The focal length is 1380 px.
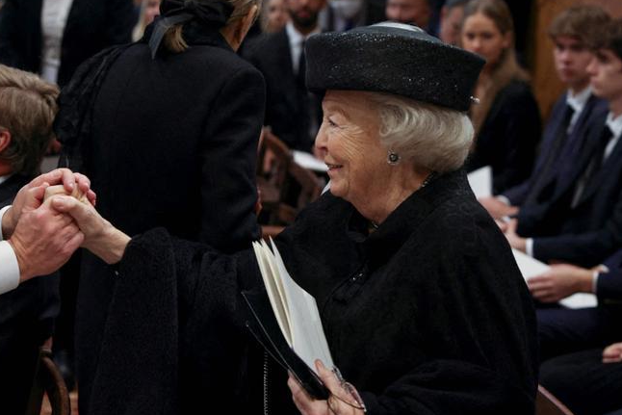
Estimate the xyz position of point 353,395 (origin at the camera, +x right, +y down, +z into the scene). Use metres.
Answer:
(0.07, 0.31, 2.28)

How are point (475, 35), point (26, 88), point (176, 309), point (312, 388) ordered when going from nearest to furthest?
point (312, 388) < point (176, 309) < point (26, 88) < point (475, 35)

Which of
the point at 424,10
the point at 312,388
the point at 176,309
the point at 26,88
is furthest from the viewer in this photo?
the point at 424,10

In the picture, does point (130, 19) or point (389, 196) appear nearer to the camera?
point (389, 196)

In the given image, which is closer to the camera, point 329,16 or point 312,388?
point 312,388

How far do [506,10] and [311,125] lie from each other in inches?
41.3

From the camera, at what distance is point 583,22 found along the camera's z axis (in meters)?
5.40

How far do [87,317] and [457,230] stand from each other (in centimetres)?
114

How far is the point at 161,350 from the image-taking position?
8.70ft

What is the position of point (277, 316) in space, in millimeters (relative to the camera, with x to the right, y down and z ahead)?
(-53, 174, 2210)

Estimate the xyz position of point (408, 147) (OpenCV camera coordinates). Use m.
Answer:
(0.17, -0.11, 2.44)

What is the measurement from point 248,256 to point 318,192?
6.68 ft

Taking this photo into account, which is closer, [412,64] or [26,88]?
[412,64]

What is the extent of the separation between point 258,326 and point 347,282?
0.93 feet

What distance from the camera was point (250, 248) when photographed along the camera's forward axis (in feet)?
9.56

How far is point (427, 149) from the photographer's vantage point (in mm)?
2440

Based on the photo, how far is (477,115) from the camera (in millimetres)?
5880

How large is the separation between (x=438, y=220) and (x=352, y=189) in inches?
7.2

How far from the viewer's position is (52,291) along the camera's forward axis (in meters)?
3.24

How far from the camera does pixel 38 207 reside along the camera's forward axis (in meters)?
2.71

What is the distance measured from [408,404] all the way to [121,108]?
1.23 meters

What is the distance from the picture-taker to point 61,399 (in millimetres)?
2818

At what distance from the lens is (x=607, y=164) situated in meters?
5.09
